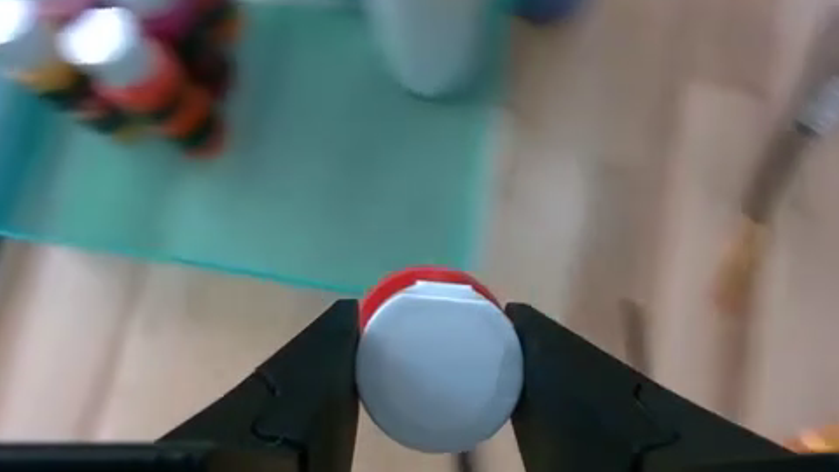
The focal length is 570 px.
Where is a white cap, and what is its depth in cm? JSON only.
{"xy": [439, 364], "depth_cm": 9.2}
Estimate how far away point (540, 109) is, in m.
0.307
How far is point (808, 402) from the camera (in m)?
0.255
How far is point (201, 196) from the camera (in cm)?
32.2
